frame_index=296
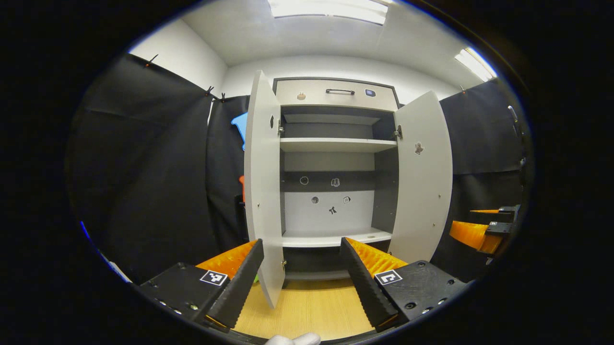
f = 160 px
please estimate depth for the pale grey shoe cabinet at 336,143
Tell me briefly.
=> 52.1 cm, roughly.
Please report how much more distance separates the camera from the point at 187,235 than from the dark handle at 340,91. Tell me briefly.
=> 15.8 cm behind.
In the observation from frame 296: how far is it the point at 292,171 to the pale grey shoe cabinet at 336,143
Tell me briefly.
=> Somewhere around 29.2 cm.
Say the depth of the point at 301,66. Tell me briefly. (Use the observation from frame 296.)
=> 122.9 cm from the camera.
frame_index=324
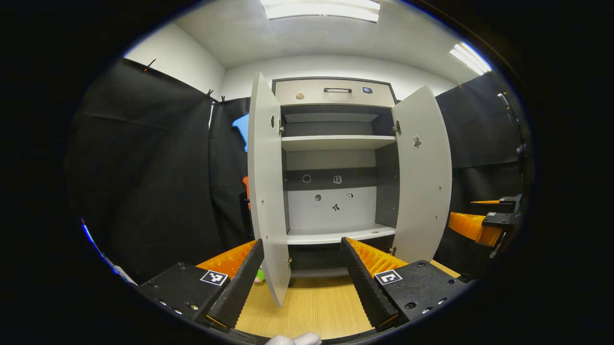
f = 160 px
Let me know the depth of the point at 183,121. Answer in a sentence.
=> I'd estimate 65.1 cm.
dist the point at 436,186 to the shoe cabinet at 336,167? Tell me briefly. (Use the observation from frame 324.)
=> Roughly 49.4 cm.
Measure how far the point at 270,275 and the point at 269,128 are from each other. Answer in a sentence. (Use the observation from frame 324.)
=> It comes to 40.9 cm.
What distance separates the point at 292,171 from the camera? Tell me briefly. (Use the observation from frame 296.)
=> Roughly 73.5 cm.
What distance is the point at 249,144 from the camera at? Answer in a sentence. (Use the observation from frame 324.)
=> The point at 249,144 sits about 26.6 cm away.
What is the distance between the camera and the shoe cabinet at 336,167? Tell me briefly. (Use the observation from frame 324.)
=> Roughly 74.3 cm.
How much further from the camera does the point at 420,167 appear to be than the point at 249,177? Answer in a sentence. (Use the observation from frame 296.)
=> My estimate is 10.9 cm.
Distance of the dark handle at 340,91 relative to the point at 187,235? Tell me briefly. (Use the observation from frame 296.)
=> Around 111.6 cm, point to point.
